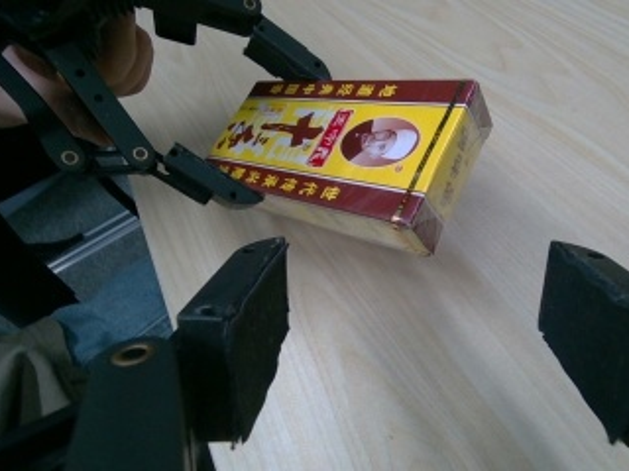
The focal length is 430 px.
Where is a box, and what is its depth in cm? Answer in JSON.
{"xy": [354, 150], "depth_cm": 15.8}
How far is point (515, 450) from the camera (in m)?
0.154
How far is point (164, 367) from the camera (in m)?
0.062
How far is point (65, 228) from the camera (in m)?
1.284
